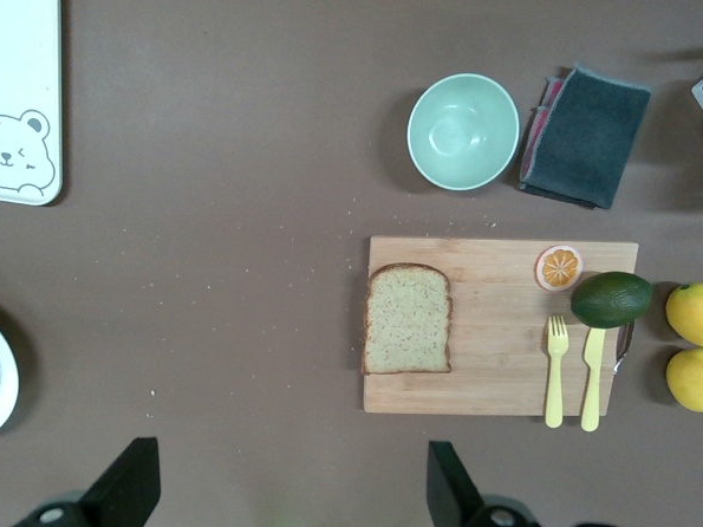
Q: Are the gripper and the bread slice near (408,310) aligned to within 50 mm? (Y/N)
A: N.
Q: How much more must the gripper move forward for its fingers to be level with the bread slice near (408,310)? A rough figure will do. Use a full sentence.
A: Along where the gripper points, the separation between its tips and the bread slice near (408,310) is 40 cm.
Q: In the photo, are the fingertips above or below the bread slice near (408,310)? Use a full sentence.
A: The fingertips appear below the bread slice near (408,310) in the photo.
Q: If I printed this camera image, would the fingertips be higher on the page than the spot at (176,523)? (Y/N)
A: Y.
